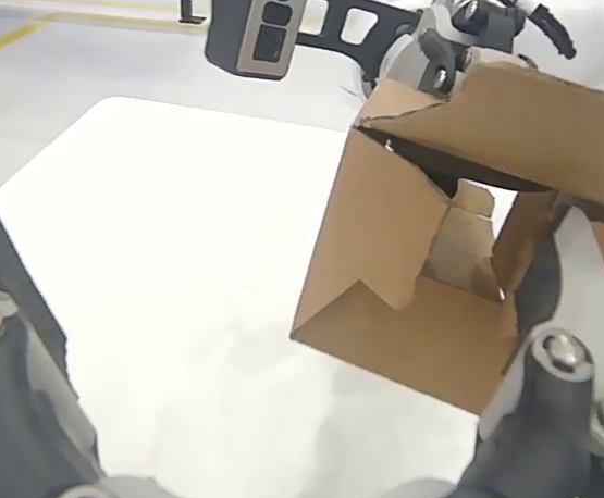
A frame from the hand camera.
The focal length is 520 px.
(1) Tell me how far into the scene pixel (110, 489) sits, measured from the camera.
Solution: 6.6 centimeters
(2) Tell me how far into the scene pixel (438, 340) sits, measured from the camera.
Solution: 17.1 centimeters
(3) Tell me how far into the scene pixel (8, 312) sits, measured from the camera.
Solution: 7.9 centimeters
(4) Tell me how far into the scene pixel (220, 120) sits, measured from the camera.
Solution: 72.9 centimeters
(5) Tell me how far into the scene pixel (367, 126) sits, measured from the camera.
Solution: 14.1 centimeters
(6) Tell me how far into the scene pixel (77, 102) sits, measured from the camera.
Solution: 207.9 centimeters
